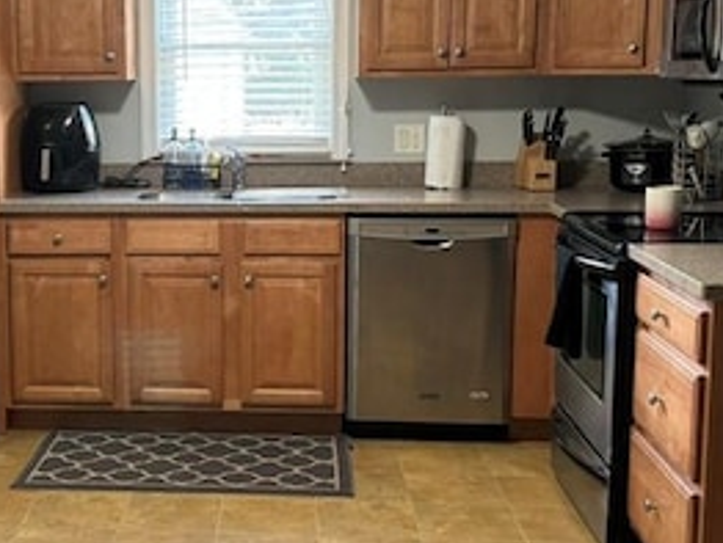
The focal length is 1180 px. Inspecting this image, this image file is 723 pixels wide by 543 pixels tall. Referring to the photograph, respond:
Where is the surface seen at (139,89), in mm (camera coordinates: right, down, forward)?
(-913, -751, 4780)

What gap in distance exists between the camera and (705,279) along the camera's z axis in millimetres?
2803

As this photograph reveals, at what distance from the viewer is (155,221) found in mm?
4310

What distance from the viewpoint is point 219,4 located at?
4777 millimetres

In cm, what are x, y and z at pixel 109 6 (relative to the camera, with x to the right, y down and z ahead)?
(-97, -102, 443)

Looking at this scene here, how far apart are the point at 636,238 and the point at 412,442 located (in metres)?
1.34

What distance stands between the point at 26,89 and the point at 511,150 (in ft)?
6.52

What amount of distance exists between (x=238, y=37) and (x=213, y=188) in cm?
64

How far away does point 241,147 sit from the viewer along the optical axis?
4858 millimetres

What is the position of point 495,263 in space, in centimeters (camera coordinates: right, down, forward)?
(46, -3, 433)

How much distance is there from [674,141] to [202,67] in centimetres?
186

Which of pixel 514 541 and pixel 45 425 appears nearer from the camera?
pixel 514 541

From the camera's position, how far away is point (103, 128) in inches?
189

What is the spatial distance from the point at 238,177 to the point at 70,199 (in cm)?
75

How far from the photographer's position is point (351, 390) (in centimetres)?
444

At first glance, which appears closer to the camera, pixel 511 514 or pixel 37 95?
pixel 511 514

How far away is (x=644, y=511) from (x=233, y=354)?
167cm

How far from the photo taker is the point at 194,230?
4321 mm

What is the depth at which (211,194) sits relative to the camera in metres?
4.59

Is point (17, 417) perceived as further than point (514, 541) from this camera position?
Yes

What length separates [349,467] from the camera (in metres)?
4.15
